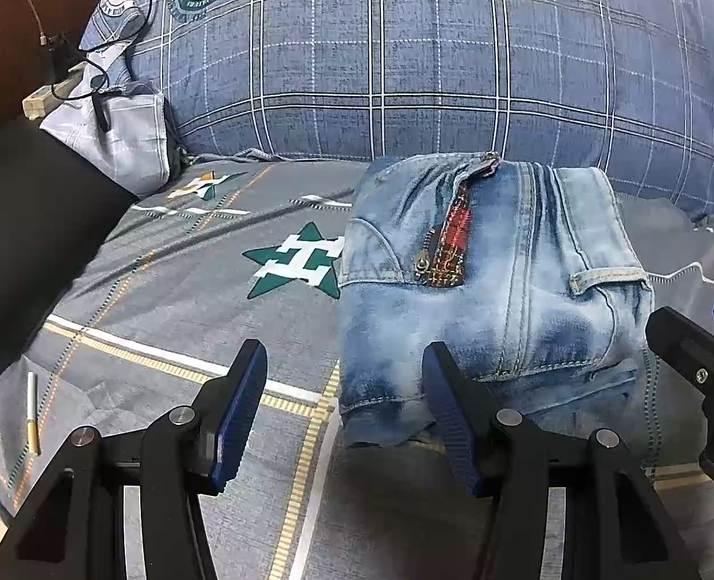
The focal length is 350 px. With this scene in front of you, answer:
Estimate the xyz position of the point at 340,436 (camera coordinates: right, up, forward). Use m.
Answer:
(-0.009, -0.087, 0.197)

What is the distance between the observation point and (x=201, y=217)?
357mm

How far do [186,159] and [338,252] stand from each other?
12.76 inches

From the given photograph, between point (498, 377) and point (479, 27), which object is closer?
point (498, 377)

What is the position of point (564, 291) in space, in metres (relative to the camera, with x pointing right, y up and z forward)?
(0.122, -0.003, 0.182)

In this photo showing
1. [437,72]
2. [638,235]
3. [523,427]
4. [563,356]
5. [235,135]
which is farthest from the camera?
[235,135]

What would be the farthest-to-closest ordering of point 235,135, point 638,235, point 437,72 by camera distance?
point 235,135 → point 437,72 → point 638,235

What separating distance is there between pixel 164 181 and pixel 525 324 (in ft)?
1.490

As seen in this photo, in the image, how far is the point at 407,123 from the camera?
0.397 m

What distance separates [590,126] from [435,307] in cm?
36.7

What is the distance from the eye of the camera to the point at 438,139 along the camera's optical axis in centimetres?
40.2

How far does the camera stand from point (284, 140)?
435 mm

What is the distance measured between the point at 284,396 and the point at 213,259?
0.523 ft

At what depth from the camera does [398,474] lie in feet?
0.592

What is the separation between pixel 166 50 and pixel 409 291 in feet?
1.625

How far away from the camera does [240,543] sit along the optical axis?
0.495 feet

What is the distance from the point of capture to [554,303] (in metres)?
0.178

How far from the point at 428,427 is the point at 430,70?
0.382m

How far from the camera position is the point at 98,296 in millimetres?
282

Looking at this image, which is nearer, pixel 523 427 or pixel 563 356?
pixel 523 427

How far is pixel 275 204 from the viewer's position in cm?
35.7

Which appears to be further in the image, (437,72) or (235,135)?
(235,135)

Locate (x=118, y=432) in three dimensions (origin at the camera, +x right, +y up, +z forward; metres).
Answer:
(-0.164, -0.103, 0.190)
